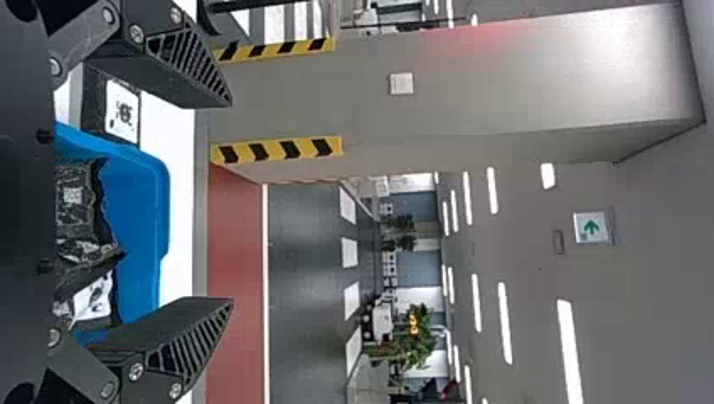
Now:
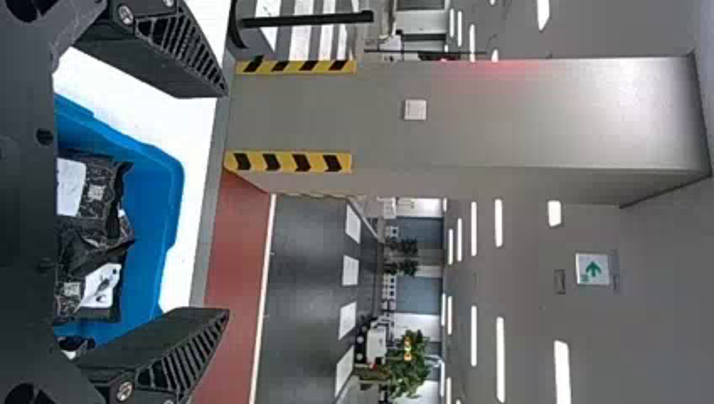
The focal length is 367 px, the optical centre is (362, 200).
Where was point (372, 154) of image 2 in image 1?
[362, 133]
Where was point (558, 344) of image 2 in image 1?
[561, 303]
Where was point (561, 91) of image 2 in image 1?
[549, 50]
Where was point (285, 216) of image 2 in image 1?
[278, 205]
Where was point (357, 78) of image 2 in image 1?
[338, 56]
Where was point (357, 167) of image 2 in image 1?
[349, 149]
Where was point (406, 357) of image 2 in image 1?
[413, 331]
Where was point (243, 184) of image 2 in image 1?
[232, 177]
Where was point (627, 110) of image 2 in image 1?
[616, 63]
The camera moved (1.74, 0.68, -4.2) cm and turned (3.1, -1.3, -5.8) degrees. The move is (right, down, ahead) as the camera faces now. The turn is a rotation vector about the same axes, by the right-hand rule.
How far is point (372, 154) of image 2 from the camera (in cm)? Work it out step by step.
In image 1: (362, 133)
Lens distortion: small
With the camera's turn undone = (362, 133) rotated by (-3.1, 1.3, 5.8) degrees = (376, 154)
Shift in x = 376 - 372 = 4 px, too small to triangulate
Depth by eye ~ 213.8 cm
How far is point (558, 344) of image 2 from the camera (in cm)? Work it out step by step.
In image 1: (561, 303)
Lens distortion: small
With the camera's turn undone = (561, 303) rotated by (-3.1, 1.3, 5.8) degrees = (563, 347)
Shift in x = 563 - 558 = 5 px, too small to triangulate
Depth by eye ~ 371.9 cm
